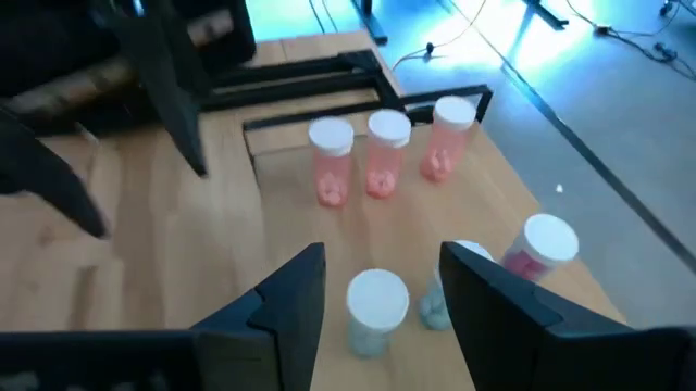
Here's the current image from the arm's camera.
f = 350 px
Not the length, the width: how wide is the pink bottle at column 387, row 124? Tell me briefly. The pink bottle at column 387, row 124: about 2.2 centimeters.
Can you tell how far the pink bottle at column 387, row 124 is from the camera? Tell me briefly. Maybe 21.6 centimeters.
